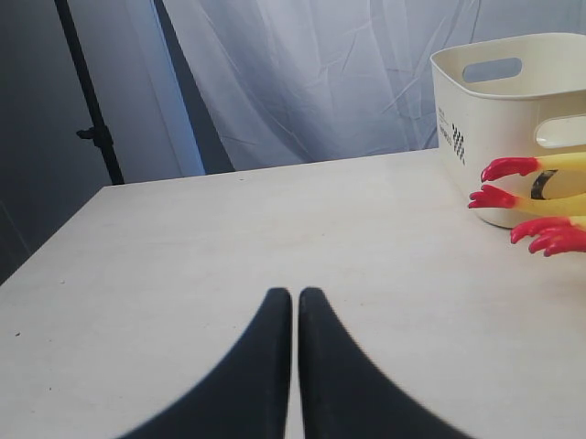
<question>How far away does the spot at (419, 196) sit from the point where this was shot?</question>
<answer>21.8 inches</answer>
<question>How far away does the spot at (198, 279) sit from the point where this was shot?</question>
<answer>18.8 inches</answer>
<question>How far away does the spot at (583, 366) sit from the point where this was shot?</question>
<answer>12.3 inches</answer>
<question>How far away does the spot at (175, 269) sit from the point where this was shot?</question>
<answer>19.7 inches</answer>
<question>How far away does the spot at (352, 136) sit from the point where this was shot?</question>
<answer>33.9 inches</answer>
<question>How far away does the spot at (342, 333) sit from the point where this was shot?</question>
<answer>3.6 inches</answer>
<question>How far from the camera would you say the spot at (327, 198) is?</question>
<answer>23.2 inches</answer>
